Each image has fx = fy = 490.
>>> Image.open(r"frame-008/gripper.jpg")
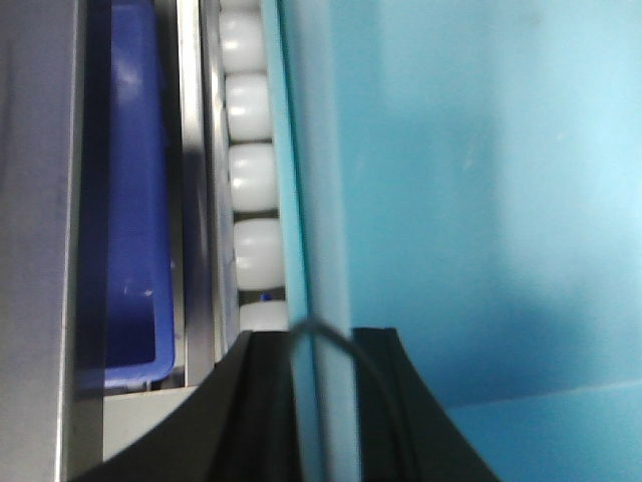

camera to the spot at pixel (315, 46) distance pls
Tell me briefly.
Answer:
Depth: 4.8 inches.
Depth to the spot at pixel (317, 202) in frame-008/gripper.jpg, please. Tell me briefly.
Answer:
4.3 inches or so.
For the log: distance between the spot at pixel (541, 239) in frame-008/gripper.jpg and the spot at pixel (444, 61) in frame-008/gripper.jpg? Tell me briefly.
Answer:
About 3.3 inches.
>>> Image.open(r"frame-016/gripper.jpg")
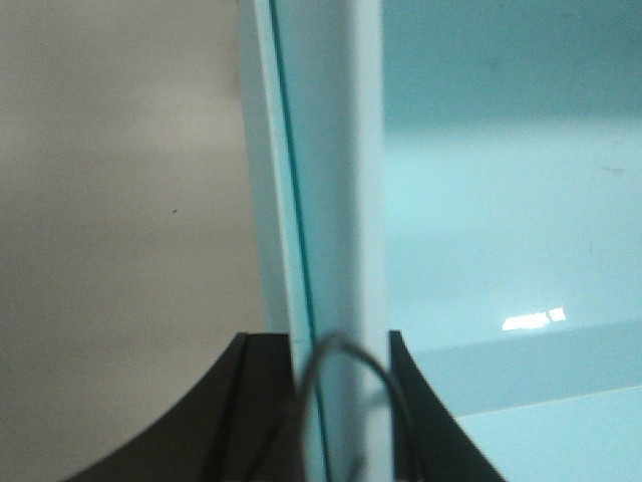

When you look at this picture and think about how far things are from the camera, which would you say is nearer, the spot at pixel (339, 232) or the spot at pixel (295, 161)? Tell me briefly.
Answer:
Should be the spot at pixel (339, 232).
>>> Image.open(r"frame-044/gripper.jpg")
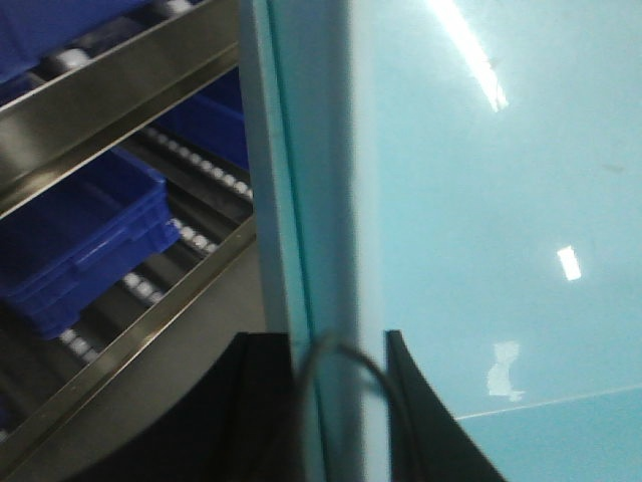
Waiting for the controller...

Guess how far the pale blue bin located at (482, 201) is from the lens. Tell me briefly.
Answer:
Looks like 7.1 inches.
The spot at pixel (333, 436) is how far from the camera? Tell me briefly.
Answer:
3.7 inches.
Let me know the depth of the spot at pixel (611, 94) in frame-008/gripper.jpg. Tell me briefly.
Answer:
Maybe 8.2 inches.
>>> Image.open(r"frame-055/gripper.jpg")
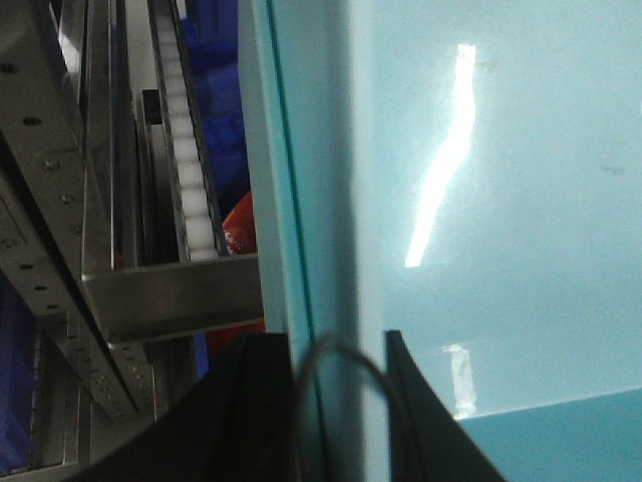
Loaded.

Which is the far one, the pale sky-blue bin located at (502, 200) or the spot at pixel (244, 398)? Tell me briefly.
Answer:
Looks like the pale sky-blue bin located at (502, 200).
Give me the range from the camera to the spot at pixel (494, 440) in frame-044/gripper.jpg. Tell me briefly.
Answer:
Depth: 8.0 inches.
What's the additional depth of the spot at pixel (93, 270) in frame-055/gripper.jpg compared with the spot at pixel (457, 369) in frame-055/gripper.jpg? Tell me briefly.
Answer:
Just about 7.0 inches.
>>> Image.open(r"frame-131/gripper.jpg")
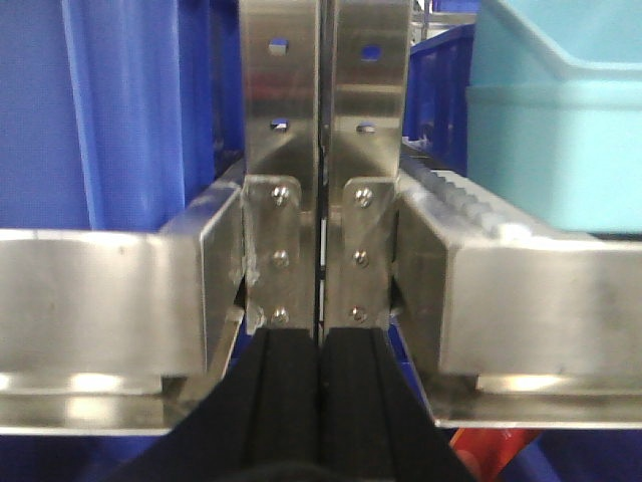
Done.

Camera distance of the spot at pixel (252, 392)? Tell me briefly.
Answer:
It's about 3.4 inches away.
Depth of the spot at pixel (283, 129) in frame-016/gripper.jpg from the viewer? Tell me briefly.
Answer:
Estimated at 4.1 inches.
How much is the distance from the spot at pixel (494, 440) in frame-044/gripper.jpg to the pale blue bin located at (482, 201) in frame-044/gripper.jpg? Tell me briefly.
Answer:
Looks like 4.0 inches.
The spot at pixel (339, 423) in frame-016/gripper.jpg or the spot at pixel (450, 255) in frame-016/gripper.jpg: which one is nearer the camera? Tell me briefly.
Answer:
The spot at pixel (339, 423) in frame-016/gripper.jpg, I think.
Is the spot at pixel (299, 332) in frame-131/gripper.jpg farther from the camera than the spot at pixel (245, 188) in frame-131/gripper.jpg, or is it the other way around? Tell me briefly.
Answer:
The spot at pixel (245, 188) in frame-131/gripper.jpg, by depth.
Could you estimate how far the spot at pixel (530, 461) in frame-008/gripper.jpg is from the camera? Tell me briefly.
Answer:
Maybe 7.5 inches.
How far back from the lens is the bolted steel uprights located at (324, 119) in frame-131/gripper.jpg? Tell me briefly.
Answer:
The bolted steel uprights located at (324, 119) in frame-131/gripper.jpg sits about 12.6 inches away.
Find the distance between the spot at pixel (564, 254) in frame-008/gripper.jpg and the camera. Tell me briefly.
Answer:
That's 8.2 inches.
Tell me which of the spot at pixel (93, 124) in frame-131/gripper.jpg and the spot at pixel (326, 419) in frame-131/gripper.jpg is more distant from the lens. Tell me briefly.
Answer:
The spot at pixel (93, 124) in frame-131/gripper.jpg is farther.
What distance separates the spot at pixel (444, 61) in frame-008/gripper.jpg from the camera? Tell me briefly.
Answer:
Somewhere near 8.2 inches.
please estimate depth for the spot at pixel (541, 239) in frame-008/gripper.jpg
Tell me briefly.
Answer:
About 8.2 inches from the camera.
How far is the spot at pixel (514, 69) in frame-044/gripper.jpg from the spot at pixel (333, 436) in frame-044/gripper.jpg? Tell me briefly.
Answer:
roughly 5.6 inches
